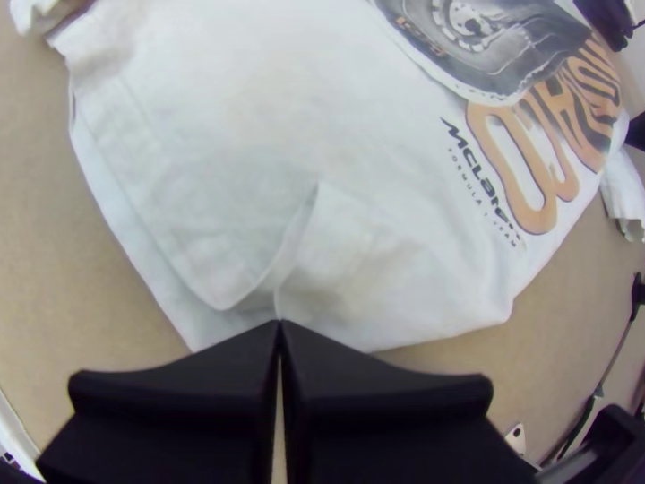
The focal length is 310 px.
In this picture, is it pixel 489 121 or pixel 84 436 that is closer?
pixel 84 436

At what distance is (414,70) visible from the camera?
0.553ft

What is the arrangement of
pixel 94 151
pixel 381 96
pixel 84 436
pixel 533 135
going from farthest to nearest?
pixel 533 135
pixel 381 96
pixel 94 151
pixel 84 436

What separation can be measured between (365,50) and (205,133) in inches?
4.28

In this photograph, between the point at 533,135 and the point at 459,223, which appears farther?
the point at 533,135

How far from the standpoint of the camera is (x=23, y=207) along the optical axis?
4.31 inches

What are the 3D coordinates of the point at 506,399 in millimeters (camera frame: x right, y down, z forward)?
(139, 111, 175)

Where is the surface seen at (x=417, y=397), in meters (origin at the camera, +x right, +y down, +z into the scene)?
(0.014, 0.022, 0.039)

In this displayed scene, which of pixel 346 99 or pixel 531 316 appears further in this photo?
pixel 531 316

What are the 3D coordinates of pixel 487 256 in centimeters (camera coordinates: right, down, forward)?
(10.2, 0.8, 17.1)

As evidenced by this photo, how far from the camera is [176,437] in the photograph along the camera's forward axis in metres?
0.03

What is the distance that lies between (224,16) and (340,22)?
0.07 metres

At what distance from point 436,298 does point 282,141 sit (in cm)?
11.4

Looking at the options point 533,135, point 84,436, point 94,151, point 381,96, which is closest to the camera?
point 84,436

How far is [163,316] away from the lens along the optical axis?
0.13 m

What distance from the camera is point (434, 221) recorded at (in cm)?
16.2

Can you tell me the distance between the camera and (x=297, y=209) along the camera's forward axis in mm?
144

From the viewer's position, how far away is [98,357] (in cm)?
11.7

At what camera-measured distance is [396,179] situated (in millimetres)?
159

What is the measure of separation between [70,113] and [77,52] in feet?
0.15

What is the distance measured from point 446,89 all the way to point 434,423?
19.5cm

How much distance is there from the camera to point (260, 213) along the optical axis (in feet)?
0.46

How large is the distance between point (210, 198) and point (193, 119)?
4.3cm
